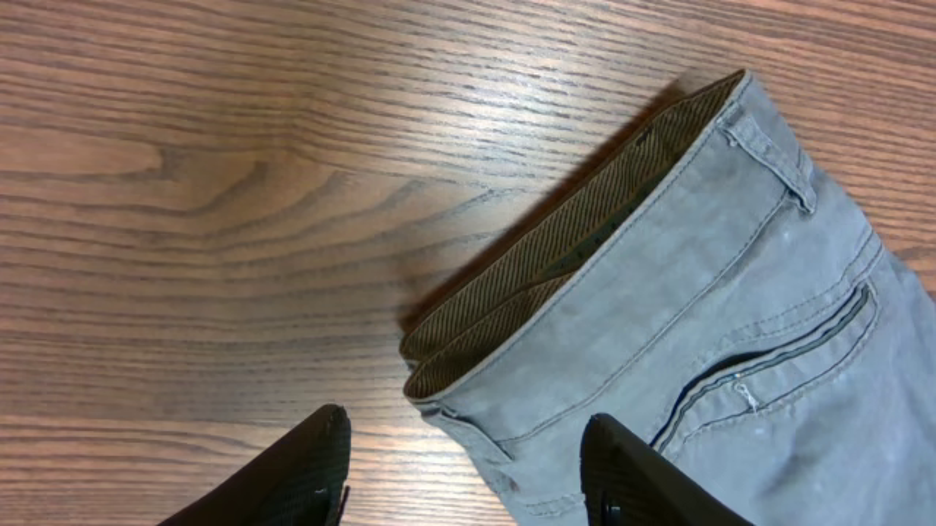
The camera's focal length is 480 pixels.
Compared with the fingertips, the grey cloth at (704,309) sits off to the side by 10.6 cm right.
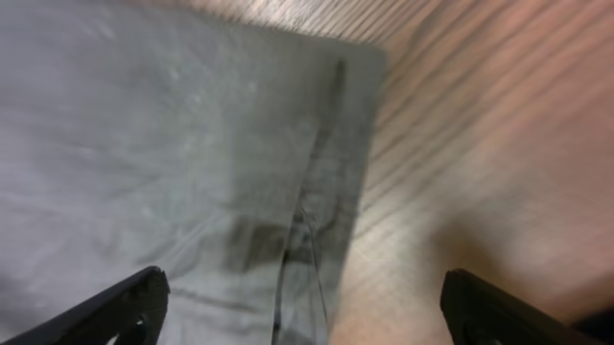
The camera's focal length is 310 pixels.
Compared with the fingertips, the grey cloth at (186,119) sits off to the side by 6.6 cm left.
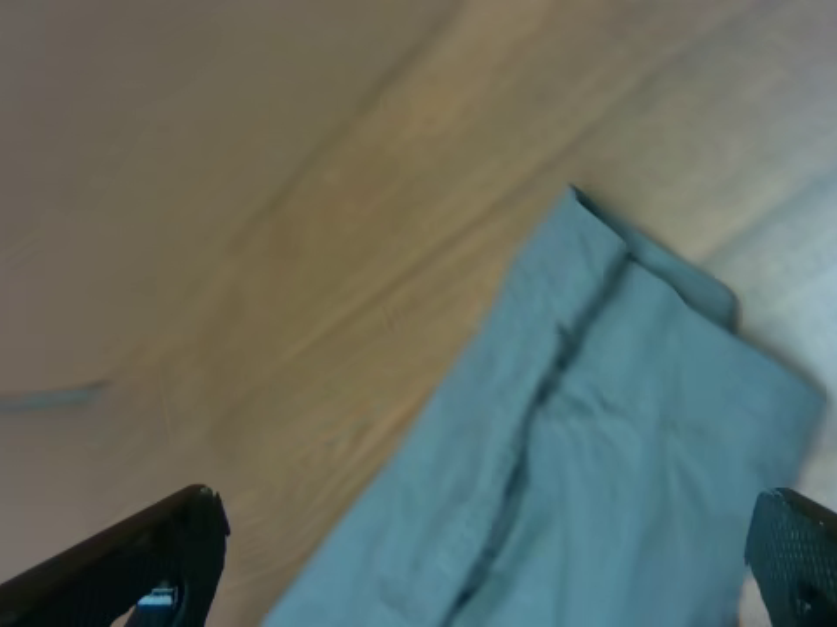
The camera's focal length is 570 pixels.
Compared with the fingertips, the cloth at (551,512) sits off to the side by 3.4 cm right.
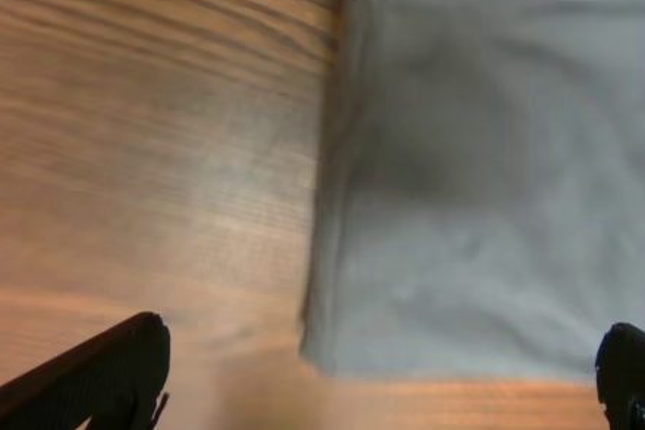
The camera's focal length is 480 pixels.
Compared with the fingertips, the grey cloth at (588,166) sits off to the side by 8.6 cm right.
